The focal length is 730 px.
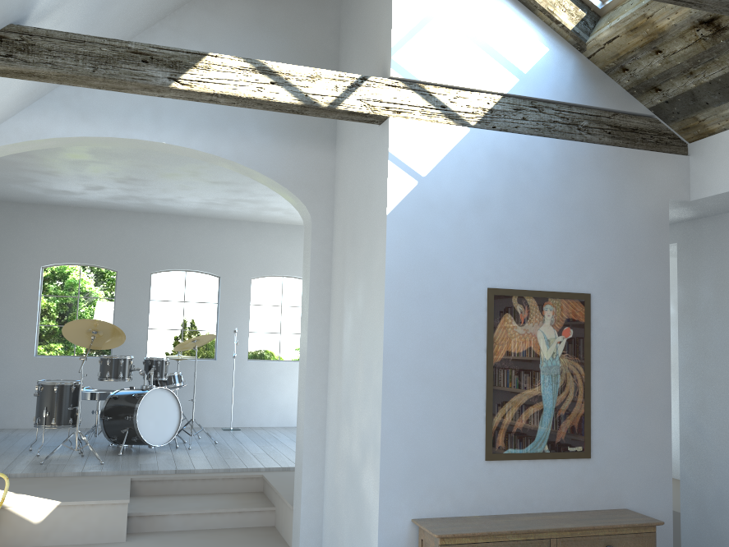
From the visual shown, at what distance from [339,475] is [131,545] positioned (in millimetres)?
1799

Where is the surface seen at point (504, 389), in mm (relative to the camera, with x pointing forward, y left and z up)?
(4467, -859, -714)

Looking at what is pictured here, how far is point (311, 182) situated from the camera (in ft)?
18.2

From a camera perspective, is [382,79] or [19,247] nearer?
[382,79]

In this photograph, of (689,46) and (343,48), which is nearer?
(689,46)

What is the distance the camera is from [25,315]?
9.61m

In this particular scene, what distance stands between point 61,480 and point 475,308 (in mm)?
4076

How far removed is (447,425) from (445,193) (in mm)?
1402

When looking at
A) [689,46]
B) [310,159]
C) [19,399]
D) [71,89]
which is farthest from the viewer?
[19,399]

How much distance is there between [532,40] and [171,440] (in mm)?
5576

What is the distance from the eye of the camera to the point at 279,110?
4.37 meters

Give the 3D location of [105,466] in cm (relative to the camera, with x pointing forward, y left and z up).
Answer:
(684, 241, -180)

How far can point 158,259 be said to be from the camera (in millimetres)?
10158

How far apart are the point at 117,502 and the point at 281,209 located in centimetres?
482

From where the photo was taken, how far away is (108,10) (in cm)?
453

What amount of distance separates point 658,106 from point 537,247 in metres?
1.33

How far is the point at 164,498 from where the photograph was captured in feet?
21.2

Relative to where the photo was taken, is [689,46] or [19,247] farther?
[19,247]

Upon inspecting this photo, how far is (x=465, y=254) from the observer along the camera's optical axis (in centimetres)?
447

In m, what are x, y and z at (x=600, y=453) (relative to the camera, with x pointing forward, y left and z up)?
(4.64, -1.51, -1.15)

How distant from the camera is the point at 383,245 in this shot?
4370 millimetres

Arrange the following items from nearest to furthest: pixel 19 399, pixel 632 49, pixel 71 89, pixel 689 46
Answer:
pixel 689 46, pixel 632 49, pixel 71 89, pixel 19 399

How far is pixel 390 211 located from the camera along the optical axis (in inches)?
171
